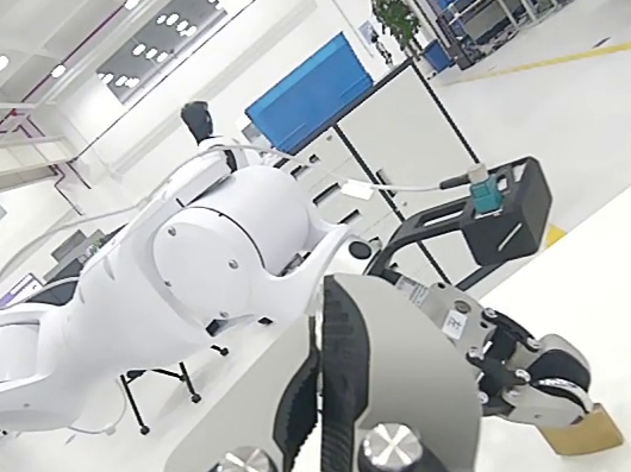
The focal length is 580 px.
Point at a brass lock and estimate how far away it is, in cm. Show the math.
Position in the image: (582, 430)
Edges: (553, 451), (613, 421)
Apparent size = √((613 − 553)² + (451 − 421)²) = 67 px
Real size ≈ 4.2 cm
Distance from the camera = focal length × real size / apparent size = 580 × 4.2 / 67 = 36.4 cm
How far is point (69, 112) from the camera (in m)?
5.547
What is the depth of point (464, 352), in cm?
34.8
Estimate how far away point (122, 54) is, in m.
5.406
